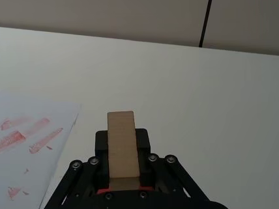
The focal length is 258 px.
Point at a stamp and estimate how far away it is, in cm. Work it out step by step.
Position in the image: (121, 140)
Opposite edges: (108, 151), (137, 150)
Apparent size = √((137 − 108)² + (151 − 150)²) = 29 px
Physical size ≈ 1.7 cm
Depth = focal length × physical size / apparent size = 258 × 1.7 / 29 = 15.1 cm
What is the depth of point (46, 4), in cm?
40.1
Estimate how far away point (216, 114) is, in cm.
29.6
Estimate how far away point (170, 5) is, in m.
0.352
